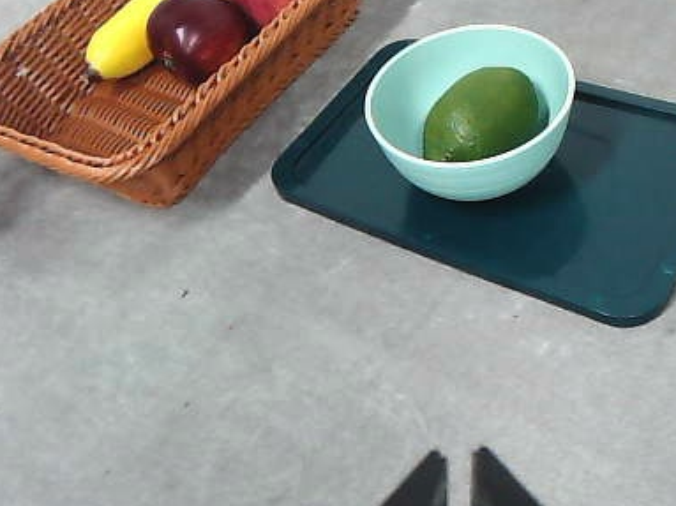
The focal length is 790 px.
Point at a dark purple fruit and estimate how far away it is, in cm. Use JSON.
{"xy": [196, 30], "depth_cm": 53.2}
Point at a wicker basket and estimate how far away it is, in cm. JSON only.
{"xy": [149, 147], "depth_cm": 46.5}
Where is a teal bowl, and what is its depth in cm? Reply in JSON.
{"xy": [419, 74], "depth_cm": 47.3}
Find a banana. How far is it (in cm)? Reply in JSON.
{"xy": [117, 50], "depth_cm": 56.2}
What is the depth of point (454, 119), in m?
0.44
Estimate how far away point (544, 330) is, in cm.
41.9
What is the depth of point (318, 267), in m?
0.47
